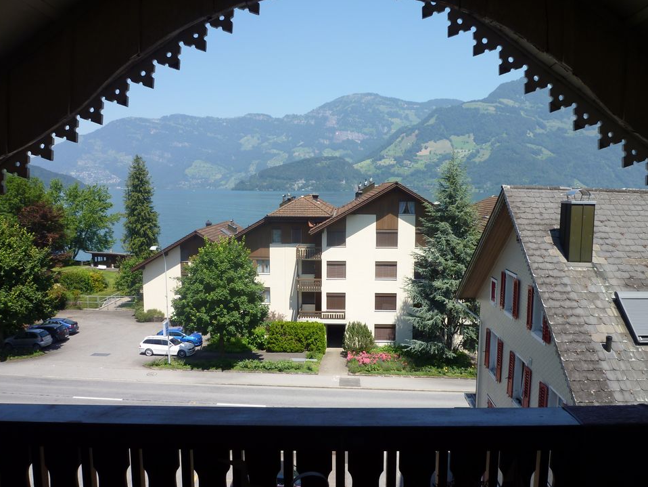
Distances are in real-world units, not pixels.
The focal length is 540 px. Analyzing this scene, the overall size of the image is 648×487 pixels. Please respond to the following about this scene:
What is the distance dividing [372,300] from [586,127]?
2325 centimetres

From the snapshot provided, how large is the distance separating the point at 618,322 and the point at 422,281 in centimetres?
1473

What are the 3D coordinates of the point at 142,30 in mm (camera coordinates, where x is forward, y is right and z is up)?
(2641, -880, 1030)

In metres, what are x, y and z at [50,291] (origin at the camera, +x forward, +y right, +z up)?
(29.04, -14.54, -2.55)

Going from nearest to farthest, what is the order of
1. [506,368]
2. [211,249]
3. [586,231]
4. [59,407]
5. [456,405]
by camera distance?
[59,407] → [586,231] → [506,368] → [456,405] → [211,249]

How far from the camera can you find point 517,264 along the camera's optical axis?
12214mm

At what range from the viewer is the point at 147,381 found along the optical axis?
22379mm

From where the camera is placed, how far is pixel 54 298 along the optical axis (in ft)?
90.4

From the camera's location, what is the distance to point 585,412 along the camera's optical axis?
199 cm

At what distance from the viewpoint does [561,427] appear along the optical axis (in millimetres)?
1901

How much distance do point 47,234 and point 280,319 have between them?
18721 millimetres

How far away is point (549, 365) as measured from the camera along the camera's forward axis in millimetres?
9947

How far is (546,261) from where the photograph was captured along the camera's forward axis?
33.7ft

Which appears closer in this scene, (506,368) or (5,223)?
(506,368)

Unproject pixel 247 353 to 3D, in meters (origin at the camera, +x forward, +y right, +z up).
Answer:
(25.33, -3.57, -5.13)

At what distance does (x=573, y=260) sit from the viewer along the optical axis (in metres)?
10.1

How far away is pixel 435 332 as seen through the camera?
2350cm

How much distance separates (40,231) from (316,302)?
2067cm

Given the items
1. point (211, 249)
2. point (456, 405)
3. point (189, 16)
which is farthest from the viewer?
point (211, 249)

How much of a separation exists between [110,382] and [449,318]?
1447 cm

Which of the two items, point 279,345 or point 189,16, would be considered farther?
point 279,345

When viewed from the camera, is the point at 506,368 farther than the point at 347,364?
No

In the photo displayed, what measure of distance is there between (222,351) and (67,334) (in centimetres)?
925
